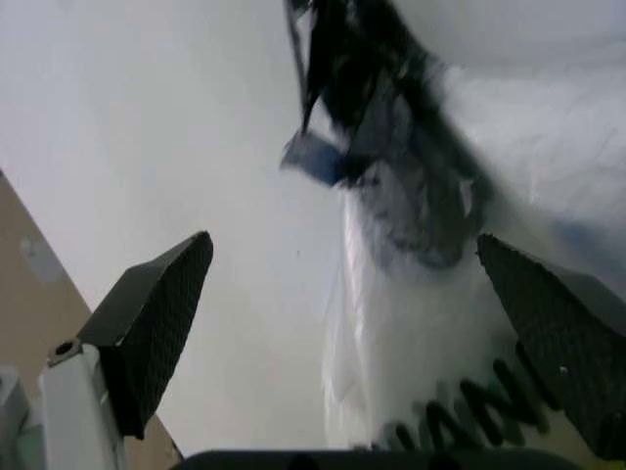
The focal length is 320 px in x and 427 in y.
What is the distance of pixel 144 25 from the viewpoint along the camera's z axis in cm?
26.8

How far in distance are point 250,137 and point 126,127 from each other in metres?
0.188

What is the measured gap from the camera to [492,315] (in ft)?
0.486

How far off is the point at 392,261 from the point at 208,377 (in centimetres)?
37.5

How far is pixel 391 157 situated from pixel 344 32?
47 mm

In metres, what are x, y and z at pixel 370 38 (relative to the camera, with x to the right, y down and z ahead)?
(0.027, -0.067, 0.140)

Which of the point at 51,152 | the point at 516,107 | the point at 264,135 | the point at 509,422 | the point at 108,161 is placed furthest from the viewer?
the point at 51,152

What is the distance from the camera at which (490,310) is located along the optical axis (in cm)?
14.8

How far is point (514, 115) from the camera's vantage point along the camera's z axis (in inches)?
4.53

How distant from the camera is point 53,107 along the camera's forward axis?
1.426 feet

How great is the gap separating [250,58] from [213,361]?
0.315 meters

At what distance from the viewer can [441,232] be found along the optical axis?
0.149m

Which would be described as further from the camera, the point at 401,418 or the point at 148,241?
the point at 148,241

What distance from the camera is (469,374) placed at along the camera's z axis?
0.154 metres

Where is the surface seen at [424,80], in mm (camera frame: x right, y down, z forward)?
(49, -51, 135)

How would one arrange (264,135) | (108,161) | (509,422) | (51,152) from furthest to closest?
(51,152), (108,161), (264,135), (509,422)

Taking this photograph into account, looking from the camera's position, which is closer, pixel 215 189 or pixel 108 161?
pixel 215 189

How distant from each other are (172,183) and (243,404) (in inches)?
9.26

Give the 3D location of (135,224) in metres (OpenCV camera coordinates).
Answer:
(-0.232, -0.015, 0.419)

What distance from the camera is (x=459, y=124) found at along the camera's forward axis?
130 millimetres

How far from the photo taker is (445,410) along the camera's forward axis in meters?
0.158

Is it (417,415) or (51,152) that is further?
(51,152)

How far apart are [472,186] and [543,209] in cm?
2.9
